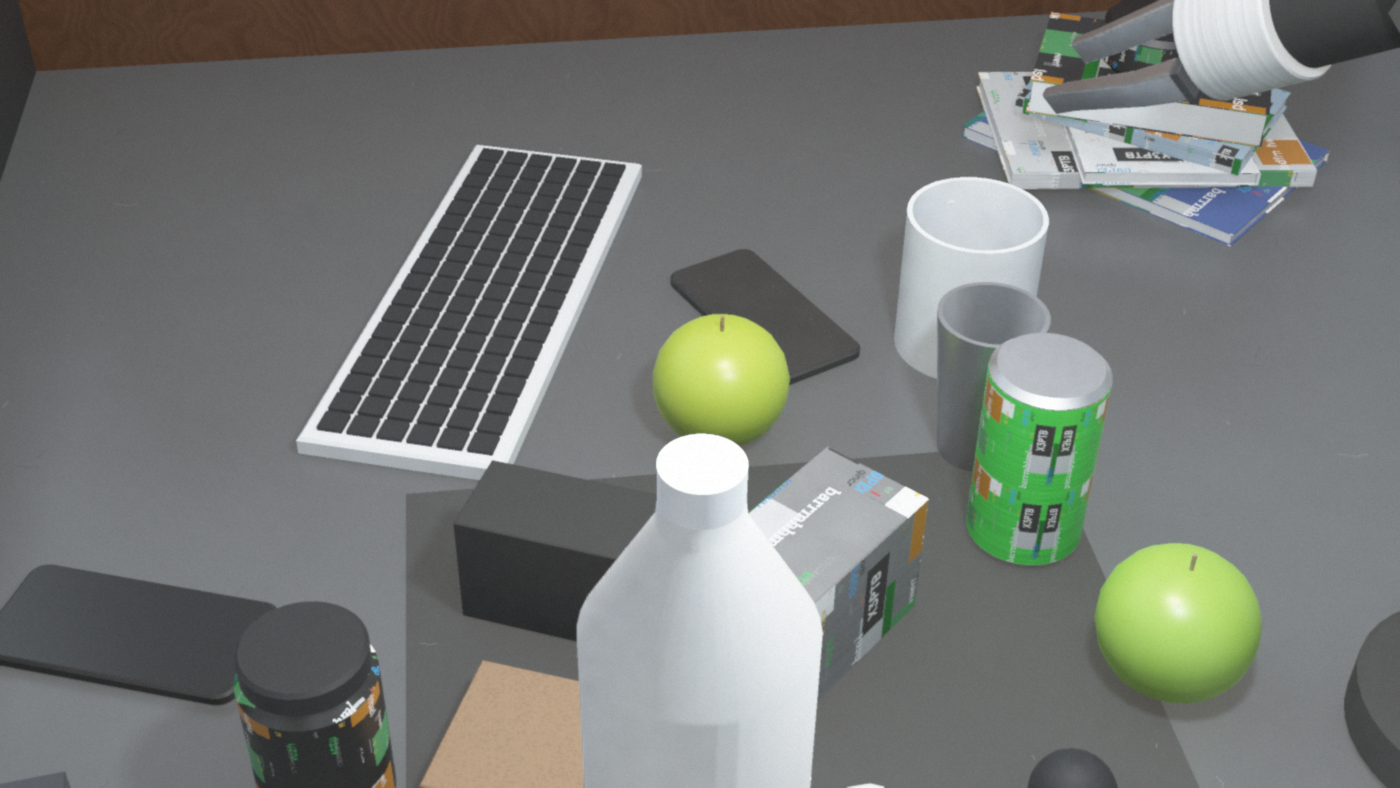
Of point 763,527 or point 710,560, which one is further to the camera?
point 763,527

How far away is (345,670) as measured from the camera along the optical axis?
76.7cm

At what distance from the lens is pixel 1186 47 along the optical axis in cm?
101.2

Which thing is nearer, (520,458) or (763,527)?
(763,527)

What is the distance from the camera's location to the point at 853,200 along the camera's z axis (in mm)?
1280

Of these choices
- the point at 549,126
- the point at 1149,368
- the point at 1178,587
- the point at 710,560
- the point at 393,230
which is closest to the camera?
the point at 710,560

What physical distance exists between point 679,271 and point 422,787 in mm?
473

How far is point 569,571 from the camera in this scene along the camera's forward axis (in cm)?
89.3

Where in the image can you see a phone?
(126, 633)

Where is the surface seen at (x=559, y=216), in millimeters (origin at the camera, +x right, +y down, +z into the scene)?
(-100, -127, 1227)

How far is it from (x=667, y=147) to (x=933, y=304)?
337 mm

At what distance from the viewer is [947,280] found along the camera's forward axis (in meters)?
1.065

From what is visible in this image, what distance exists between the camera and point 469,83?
4.639 feet

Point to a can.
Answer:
(1037,448)

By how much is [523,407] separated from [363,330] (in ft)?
0.450

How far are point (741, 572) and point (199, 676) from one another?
1.406 ft

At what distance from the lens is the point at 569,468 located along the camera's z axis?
1039 millimetres

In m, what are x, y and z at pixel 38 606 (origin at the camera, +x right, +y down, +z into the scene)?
(-0.359, 0.115, 0.932)

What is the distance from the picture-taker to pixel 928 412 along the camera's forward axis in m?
1.085
